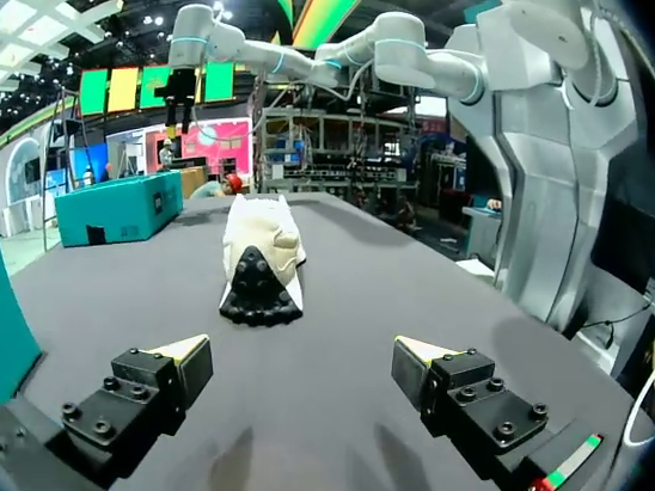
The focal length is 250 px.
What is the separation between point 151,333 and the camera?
0.21m

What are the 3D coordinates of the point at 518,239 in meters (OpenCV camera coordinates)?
(0.501, -0.018, 0.525)

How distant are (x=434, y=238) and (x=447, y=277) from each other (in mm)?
3047

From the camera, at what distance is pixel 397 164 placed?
2.88 m

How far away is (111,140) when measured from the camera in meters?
3.80

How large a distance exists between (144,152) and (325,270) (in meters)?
6.04

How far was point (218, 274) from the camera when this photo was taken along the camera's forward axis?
0.35m

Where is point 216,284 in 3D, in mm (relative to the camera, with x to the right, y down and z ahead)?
(-151, 54, 322)

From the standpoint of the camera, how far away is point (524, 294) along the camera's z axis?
0.51 metres

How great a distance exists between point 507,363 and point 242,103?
254.98 inches

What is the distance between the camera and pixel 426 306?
29.6 cm

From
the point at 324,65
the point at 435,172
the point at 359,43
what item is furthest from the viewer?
the point at 435,172

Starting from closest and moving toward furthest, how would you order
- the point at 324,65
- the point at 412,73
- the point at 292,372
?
1. the point at 292,372
2. the point at 412,73
3. the point at 324,65

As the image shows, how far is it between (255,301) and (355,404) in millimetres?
137

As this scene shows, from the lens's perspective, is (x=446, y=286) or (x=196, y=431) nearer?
(x=196, y=431)

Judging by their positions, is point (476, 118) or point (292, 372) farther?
point (476, 118)

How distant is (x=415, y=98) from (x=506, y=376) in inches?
118.84

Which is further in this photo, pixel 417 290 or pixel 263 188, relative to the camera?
pixel 263 188

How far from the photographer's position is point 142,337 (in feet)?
0.65

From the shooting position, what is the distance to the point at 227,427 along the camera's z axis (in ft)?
0.43

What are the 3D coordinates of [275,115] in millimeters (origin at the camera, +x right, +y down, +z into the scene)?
(-499, -1290, 2230)

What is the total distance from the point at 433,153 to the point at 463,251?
2.58m

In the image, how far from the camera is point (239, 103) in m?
5.13
